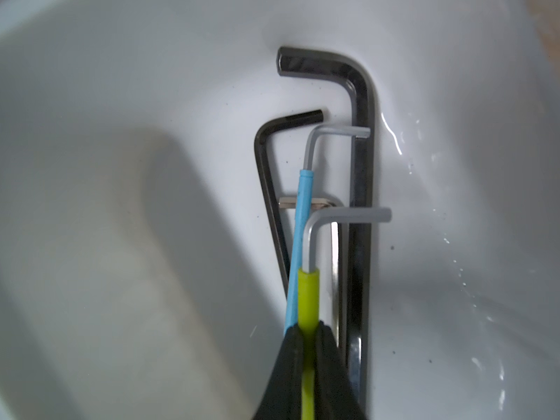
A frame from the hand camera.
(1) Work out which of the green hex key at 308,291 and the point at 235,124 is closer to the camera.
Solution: the green hex key at 308,291
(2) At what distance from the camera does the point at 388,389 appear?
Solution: 128 millimeters
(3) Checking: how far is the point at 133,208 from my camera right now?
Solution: 122 millimeters
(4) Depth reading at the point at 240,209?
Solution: 124 millimeters
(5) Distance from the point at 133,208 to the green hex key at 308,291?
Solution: 94 millimeters
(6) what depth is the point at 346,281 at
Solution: 127 millimeters
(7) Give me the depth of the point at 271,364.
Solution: 131 millimeters
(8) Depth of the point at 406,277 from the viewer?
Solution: 125 millimeters
